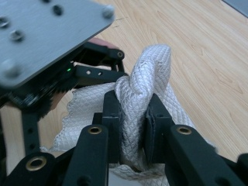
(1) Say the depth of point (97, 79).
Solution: It's 0.136 m away.
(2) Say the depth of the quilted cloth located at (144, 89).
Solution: It's 0.079 m away.
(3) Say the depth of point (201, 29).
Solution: It's 0.382 m away.
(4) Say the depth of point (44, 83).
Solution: It's 0.109 m away.
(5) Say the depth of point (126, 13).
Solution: It's 0.391 m away.
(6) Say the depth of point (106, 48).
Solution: It's 0.148 m away.
